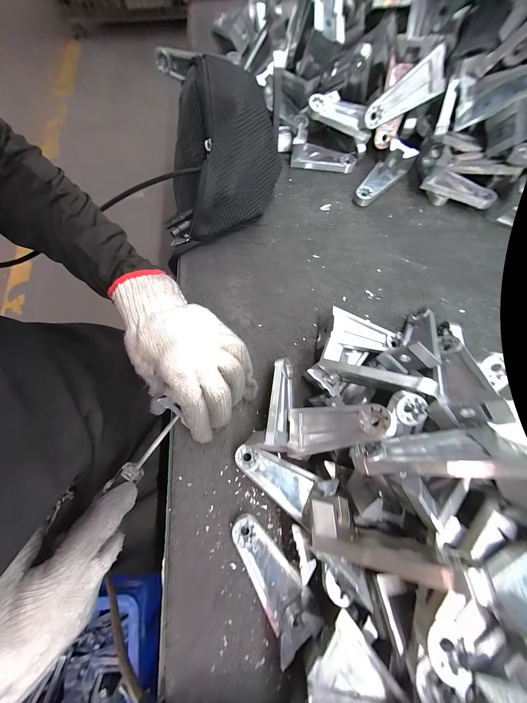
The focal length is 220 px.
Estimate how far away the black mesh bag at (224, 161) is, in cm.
28.9
